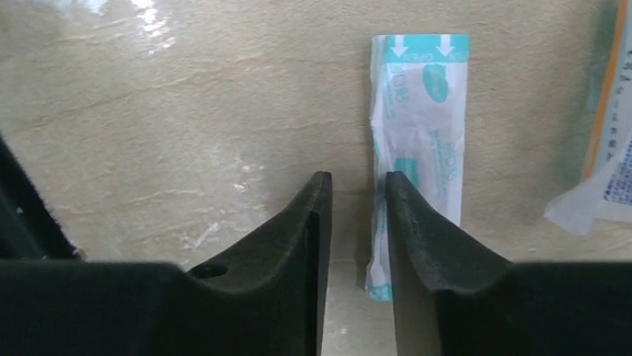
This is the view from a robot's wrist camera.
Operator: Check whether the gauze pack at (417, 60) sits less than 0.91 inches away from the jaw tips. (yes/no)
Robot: No.
